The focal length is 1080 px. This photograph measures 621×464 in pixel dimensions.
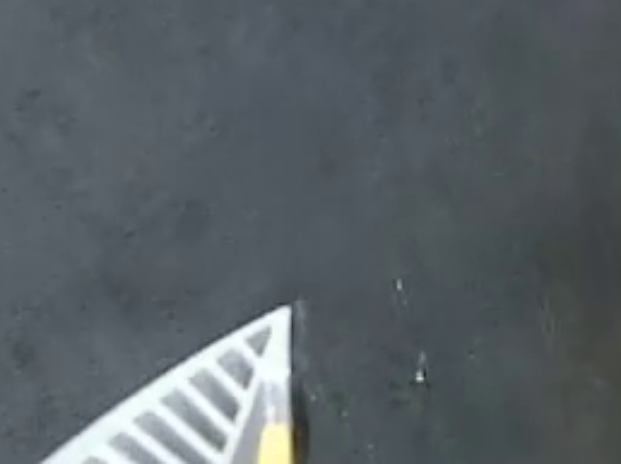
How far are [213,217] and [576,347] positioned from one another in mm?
88

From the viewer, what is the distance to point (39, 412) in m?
0.25

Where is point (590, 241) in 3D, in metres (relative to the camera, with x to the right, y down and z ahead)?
(0.064, 0.002, 0.245)

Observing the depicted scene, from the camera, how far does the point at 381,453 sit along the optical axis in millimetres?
251

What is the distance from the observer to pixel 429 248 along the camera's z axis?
0.25m

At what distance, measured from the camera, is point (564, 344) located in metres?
0.25

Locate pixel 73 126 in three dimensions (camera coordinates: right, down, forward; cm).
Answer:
(-5.2, -2.4, 24.5)

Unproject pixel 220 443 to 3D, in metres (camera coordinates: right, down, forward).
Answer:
(-0.009, 0.021, 0.109)

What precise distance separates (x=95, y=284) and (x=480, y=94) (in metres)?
0.10

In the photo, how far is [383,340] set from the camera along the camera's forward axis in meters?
0.25

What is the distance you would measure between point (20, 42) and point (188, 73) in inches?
1.47

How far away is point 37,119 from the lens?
0.24 meters

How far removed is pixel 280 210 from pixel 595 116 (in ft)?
0.25

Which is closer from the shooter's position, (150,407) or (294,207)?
(150,407)

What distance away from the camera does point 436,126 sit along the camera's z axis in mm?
244

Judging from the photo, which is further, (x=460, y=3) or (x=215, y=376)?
(x=460, y=3)

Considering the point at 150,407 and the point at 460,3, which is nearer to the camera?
the point at 150,407

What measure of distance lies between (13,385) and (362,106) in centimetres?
10.0

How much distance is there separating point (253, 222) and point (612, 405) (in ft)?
0.30

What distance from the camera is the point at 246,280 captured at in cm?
24.8

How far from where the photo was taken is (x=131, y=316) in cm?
24.9
